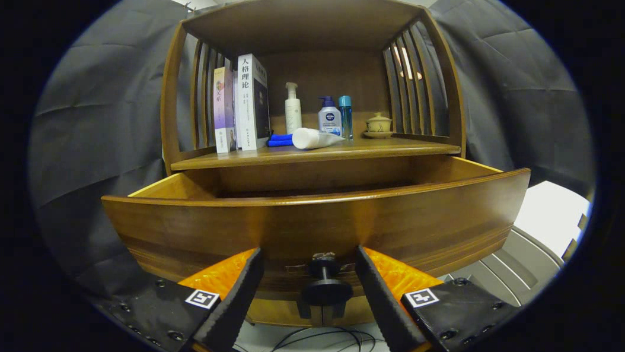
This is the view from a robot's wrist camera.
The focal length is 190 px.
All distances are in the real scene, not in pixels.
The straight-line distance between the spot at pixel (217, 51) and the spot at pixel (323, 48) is 34.0 cm.
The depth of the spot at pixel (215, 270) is 9.9 cm.
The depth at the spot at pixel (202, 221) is 13.1 cm.
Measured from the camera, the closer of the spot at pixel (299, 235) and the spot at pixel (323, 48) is the spot at pixel (299, 235).
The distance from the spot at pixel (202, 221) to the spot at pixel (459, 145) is 38.3 cm.
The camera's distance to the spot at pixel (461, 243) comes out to 14.7 cm.
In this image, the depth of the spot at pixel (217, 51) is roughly 40.1 cm.
